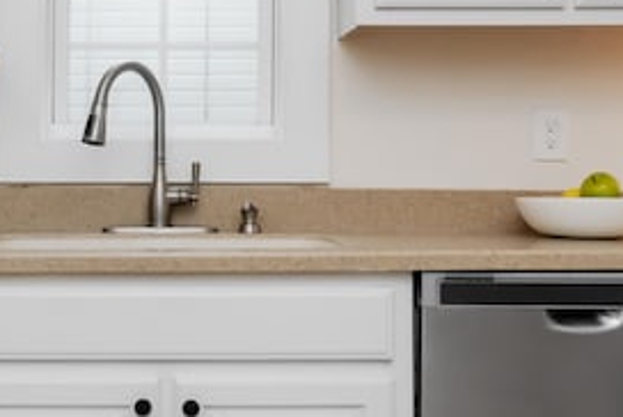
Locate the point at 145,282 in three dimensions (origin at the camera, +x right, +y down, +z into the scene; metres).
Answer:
(-0.31, 0.14, 1.93)

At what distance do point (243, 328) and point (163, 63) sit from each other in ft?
3.05

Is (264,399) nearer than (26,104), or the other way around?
(264,399)

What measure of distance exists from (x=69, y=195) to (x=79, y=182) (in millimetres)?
40

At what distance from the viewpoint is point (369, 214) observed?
2.59m

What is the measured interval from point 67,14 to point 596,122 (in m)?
1.32

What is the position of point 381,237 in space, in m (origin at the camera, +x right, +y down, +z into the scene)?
(0.16, 0.07, 2.54)

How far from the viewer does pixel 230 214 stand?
2.57 metres

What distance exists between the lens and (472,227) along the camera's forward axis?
2.60 metres

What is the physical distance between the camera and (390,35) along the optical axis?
103 inches

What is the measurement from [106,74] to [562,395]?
1186 millimetres

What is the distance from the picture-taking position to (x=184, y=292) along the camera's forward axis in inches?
76.2

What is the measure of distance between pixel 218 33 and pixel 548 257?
1086mm

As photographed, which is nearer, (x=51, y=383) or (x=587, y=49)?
(x=51, y=383)

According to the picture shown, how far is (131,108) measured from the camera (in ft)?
8.51

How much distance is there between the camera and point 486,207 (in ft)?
8.57

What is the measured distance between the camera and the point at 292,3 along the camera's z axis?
2.57m

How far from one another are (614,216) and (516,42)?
1.94 ft

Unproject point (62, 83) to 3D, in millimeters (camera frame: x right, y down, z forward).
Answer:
(-615, -308, 2597)

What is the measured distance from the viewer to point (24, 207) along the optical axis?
253cm

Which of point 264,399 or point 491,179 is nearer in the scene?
point 264,399
